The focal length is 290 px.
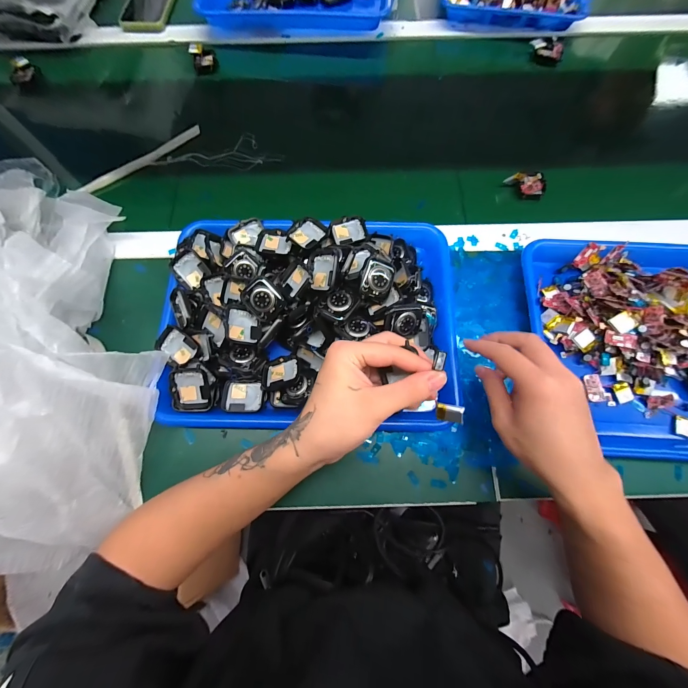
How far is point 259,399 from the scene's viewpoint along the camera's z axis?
1.046 feet

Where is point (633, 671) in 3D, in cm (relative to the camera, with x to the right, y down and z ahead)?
(22.1, 25.0, 22.3)

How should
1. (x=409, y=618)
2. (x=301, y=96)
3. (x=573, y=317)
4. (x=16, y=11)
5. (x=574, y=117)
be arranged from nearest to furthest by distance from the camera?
(x=409, y=618), (x=573, y=317), (x=16, y=11), (x=301, y=96), (x=574, y=117)

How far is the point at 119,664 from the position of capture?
19.4cm

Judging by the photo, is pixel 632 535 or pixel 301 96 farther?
pixel 301 96

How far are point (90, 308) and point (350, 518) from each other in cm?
41.8

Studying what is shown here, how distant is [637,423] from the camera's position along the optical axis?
12.71 inches

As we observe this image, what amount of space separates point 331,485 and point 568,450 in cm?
21.3

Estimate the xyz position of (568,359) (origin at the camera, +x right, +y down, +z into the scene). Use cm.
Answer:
(27.0, 1.8, 35.1)

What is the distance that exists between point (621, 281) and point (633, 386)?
11.9cm

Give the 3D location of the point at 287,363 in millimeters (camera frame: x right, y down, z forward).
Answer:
(-65, 22, 332)

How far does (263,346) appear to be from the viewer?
0.310 m

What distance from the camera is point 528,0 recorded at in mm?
496

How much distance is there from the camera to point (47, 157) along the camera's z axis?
0.705 metres

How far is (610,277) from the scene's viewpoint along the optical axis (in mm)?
343

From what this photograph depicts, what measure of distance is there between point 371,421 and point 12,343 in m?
0.315

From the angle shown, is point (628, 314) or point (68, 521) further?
point (628, 314)

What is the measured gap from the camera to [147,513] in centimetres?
24.9

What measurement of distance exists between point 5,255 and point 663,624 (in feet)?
2.093

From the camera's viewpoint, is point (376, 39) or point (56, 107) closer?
point (376, 39)

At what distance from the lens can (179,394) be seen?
1.006 feet

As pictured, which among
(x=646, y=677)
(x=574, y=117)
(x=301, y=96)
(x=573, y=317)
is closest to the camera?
(x=646, y=677)

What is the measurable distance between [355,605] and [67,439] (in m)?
0.328
